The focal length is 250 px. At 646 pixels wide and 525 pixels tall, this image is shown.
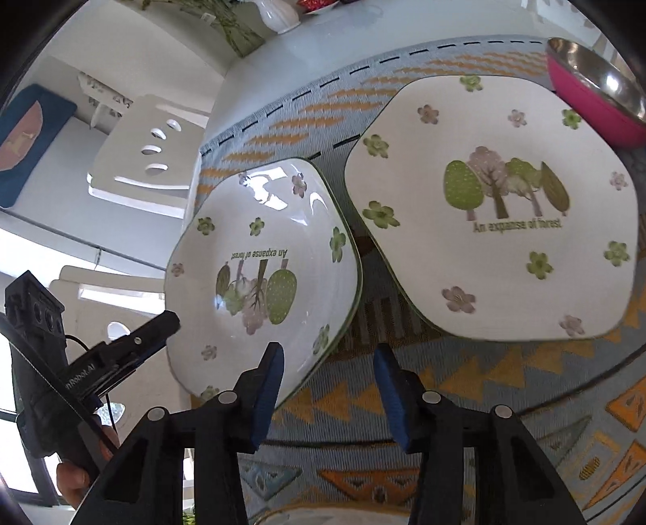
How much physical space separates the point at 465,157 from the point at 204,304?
23.9 cm

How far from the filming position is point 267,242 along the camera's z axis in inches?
7.48

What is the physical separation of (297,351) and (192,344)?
0.108 meters

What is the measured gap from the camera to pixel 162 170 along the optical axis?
0.398 m

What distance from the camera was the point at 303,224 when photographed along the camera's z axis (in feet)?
0.564

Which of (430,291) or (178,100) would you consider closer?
(430,291)

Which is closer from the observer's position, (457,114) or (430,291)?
(430,291)

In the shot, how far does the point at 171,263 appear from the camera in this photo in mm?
209

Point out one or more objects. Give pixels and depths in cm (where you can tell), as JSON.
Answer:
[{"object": "pink steel bowl", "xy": [597, 93]}, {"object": "deep forest plate", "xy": [263, 275], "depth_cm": 18.3}, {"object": "flat forest plate", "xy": [496, 210], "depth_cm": 11.6}]

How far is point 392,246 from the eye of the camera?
0.116 meters

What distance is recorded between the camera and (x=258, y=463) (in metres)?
0.158

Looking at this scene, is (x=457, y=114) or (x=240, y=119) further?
(x=240, y=119)

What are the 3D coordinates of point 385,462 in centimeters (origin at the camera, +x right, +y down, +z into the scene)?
(3.6, 10.6, 12.0)

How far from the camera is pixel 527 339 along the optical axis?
76 mm

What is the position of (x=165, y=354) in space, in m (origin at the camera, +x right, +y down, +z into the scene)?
(-0.251, 0.106, 0.320)

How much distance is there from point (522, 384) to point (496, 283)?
0.059 metres

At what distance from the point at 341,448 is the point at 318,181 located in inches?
6.59

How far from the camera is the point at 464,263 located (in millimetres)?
118
